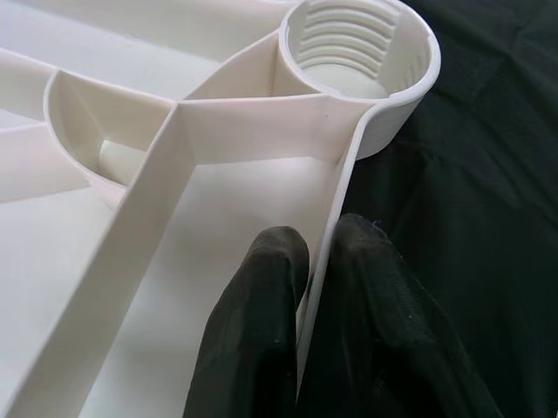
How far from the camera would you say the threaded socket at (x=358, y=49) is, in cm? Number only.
17.1
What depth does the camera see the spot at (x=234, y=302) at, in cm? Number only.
6.5
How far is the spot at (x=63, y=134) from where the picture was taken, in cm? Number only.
13.1
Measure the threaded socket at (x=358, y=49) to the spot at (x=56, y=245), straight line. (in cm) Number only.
16.0
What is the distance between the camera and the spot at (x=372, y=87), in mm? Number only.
173
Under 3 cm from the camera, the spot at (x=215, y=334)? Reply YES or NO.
NO
